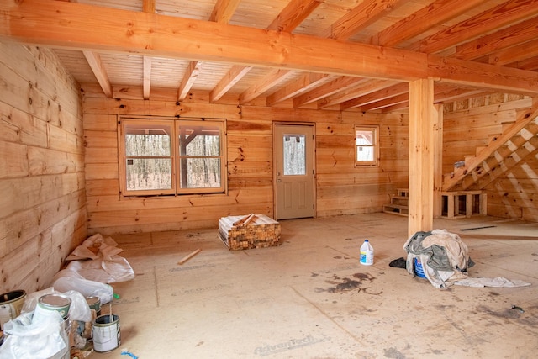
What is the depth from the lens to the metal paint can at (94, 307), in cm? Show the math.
Opposite edges: (91, 296), (98, 315)
Real span across the line of sight ≈ 14.8 cm
Apparent span = √((98 − 91)² + (315 − 296)²) = 20 px
Focal length ≈ 320 px
Distance from the camera = focal length × real span ÷ apparent span = 320 × 14.8 ÷ 20 = 236.8 cm
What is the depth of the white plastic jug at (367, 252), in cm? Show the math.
Opposite edges: (366, 239), (366, 265)
Real span across the line of sight ≈ 29.6 cm
Apparent span = 265 − 239 = 26 px
Distance from the camera = focal length × real span ÷ apparent span = 320 × 29.6 ÷ 26 = 364.3 cm
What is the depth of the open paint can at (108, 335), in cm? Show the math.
Opposite edges: (106, 313), (106, 352)
Real span across the line of sight ≈ 23.5 cm
Apparent span = 352 − 313 = 39 px
Distance from the camera = focal length × real span ÷ apparent span = 320 × 23.5 ÷ 39 = 192.8 cm
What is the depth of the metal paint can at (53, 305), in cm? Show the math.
Opposite edges: (37, 300), (69, 309)
Real span across the line of sight ≈ 19.2 cm
Apparent span = √((69 − 37)² + (309 − 300)²) = 33 px
Distance from the camera = focal length × real span ÷ apparent span = 320 × 19.2 ÷ 33 = 186.2 cm
